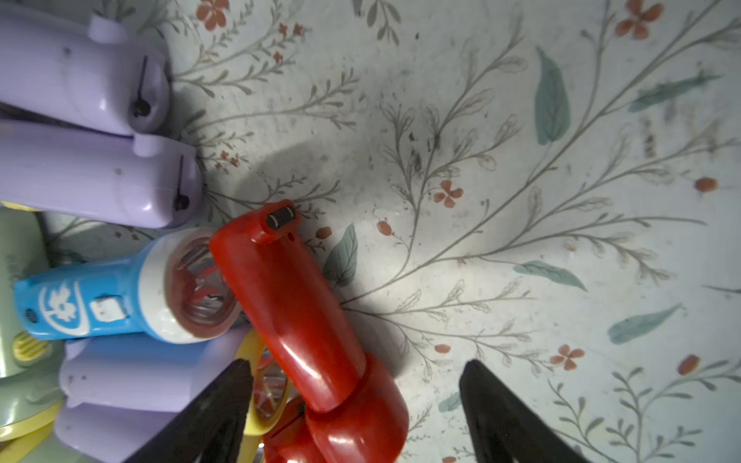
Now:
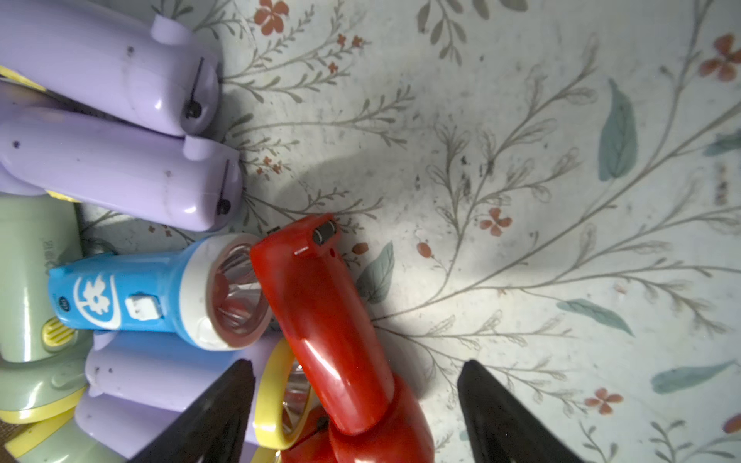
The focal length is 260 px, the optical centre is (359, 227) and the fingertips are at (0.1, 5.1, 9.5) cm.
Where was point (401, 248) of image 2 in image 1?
[362, 229]
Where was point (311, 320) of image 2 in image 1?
[275, 304]
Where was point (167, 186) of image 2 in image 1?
[118, 184]
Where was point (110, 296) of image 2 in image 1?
[76, 301]
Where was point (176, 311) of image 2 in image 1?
[137, 308]
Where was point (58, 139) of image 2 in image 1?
[7, 148]
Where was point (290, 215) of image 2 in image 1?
[251, 206]
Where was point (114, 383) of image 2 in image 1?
[89, 390]
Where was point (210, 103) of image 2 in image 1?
[160, 102]
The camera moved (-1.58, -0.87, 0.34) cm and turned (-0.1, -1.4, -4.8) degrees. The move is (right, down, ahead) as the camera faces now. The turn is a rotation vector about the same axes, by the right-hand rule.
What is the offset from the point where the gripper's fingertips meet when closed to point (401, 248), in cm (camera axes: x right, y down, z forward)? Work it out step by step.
Same point in image 1: (362, 229)
Lens distortion: small
Without the rotation = (362, 229) rotated by (0.1, 1.4, 4.8) degrees = (368, 229)
Parallax in x = 368 − 401 = -33 px
Pixels from centre = 368 − 359 = 9 px
Depth = (focal length × move right − pixels from centre × move ahead) / parallax = (260 × (-1.58) − 9 × 0.34) / (-33) = (-410.8 − 3.06) / (-33) = -413.86 / (-33) = 12.5 cm
Right of the camera = (x − centre x) × depth / focal length = (401 − 359) × 12.5 / 260 = 2.0 cm
Down from the camera = (y − centre y) × depth / focal length = (248 − 227) × 12.5 / 260 = 1.0 cm
From the fingertips = (right, down, depth) − fingertips = (2.0, 1.0, 12.5) − (0.1, 5.1, 9.5) = (1.9, -4.1, 3.0) cm
Between the fingers? no
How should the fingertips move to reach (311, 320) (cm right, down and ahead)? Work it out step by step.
Same point in image 1: (275, 304)
Lens distortion: small
Without the rotation = (275, 304) rotated by (0.1, 1.4, 4.8) degrees = (276, 296)
Parallax in x = 276 − 311 = -35 px
Pixels from centre = 276 − 359 = -83 px
Depth = (focal length × move right − pixels from centre × move ahead) / parallax = (260 × (-1.58) − (-83) × 0.34) / (-35) = (-410.8 − (-28.22)) / (-35) = -382.58 / (-35) = 10.9 cm
Right of the camera ≈ -2.0 cm
Down from the camera ≈ 3.6 cm
From the fingertips = (right, down, depth) − fingertips = (-2.0, 3.6, 10.9) − (0.1, 5.1, 9.5) = (-2.1, -1.5, 1.4) cm
Between the fingers? no
